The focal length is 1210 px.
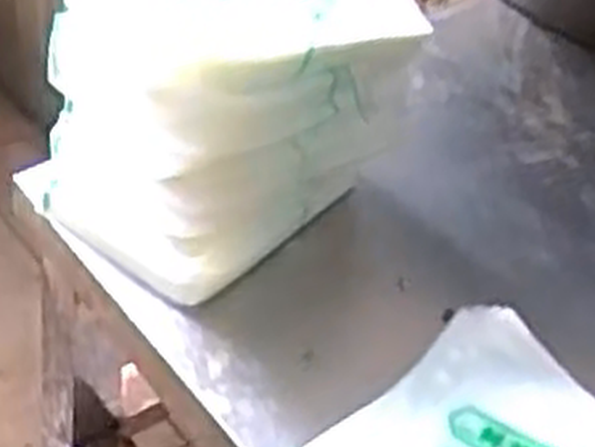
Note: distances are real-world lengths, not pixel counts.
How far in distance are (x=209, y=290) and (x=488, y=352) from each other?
13.4cm

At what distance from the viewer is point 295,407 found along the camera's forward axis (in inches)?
22.13

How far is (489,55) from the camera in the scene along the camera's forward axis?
797 millimetres

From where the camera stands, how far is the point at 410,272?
64.5cm

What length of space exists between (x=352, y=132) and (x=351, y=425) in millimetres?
145

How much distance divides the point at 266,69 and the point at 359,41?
0.157 ft

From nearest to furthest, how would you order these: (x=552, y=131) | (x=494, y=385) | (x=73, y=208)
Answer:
(x=494, y=385)
(x=73, y=208)
(x=552, y=131)

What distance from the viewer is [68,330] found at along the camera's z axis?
2.317 ft

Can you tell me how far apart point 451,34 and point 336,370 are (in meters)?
0.31

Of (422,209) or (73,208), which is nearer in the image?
(73,208)

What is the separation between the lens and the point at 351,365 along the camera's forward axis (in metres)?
0.59

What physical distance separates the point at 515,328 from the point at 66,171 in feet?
0.77

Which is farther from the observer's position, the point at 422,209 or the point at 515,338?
the point at 422,209

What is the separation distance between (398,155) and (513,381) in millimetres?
186

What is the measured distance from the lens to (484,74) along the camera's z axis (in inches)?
30.75

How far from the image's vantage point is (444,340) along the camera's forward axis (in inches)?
22.19

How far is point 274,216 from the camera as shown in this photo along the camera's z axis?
605 millimetres

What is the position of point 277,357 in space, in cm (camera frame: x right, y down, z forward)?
(-1.0, 6.5, 59.0)

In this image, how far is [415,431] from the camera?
1.752 feet

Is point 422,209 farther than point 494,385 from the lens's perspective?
Yes

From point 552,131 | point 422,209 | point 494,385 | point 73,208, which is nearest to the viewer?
point 494,385

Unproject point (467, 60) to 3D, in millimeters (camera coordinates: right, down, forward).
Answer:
(108, -104, 789)

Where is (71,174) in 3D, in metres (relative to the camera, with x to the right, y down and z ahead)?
(-0.115, -0.025, 0.606)
